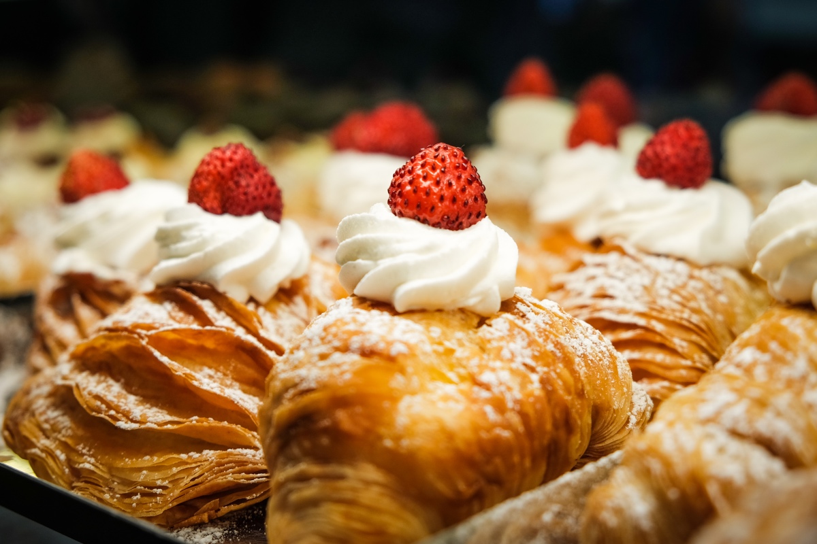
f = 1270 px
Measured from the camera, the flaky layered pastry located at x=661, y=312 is 41.8 cm away.
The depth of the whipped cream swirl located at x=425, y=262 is 35.7 cm.
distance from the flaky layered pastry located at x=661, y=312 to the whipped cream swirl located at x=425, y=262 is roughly 10.0 cm
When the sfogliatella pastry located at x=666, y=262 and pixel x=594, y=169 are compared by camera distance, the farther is pixel x=594, y=169.
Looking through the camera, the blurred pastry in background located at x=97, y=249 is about 48.5 cm away.
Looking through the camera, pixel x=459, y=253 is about 36.1 cm away.
